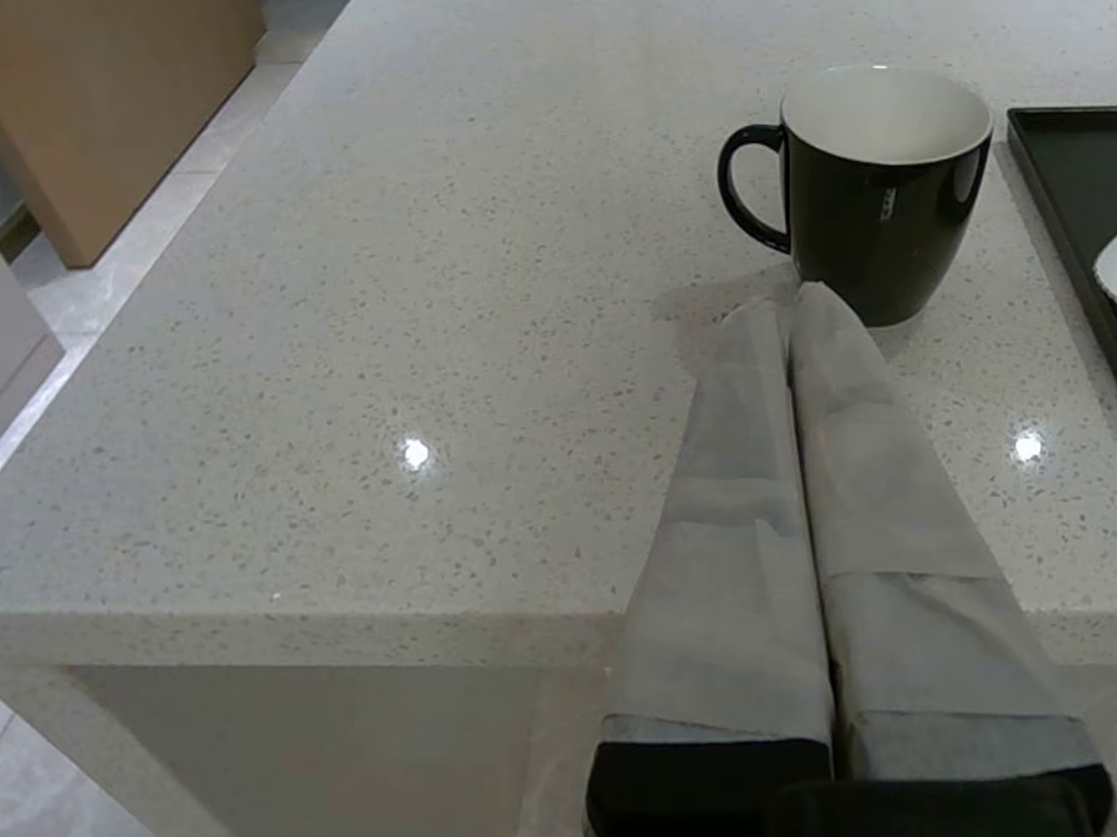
The depth of the mug is 384 mm.
The mug has a width of 97 mm.
